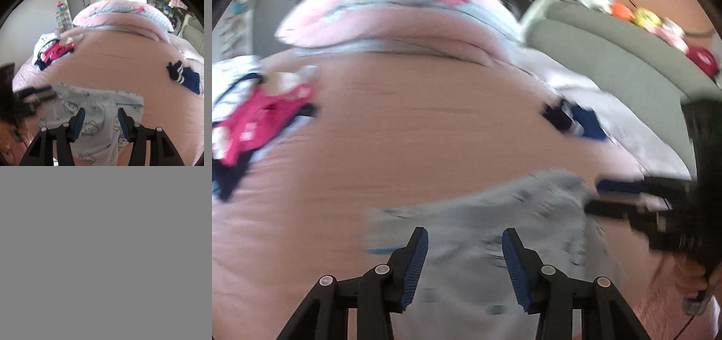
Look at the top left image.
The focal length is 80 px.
- I'd like to know how much farther point [166, 55] is than point [145, 78] from where the camera is.
[a] 12.4 centimeters [b] 8.4 centimeters
- b
- How far is it from the pink bed sheet seen at [115, 66] over to point [166, 55]?
[a] 19.7 centimeters [b] 79.9 centimeters [c] 31.4 centimeters [d] 50.1 centimeters
- c
- Taking 10 centimeters as the threshold, is the pink bed sheet seen at [115, 66] beyond it from the camera?
[a] No [b] Yes
- b
- Compute the depth of point [41, 80] in camera coordinates.
[a] 41.8 centimeters [b] 27.7 centimeters [c] 63.1 centimeters [d] 18.4 centimeters
- b
- How far does the camera sit from point [51, 55]?
[a] 122.8 centimeters [b] 66.9 centimeters [c] 36.5 centimeters [d] 19.9 centimeters
- c
- what depth is point [99, 58] at
[a] 31.1 centimeters [b] 20.6 centimeters
- a
- Can you estimate how far point [139, 42] is from point [99, 58]?
[a] 48.9 centimeters [b] 17.5 centimeters [c] 29.2 centimeters
- c
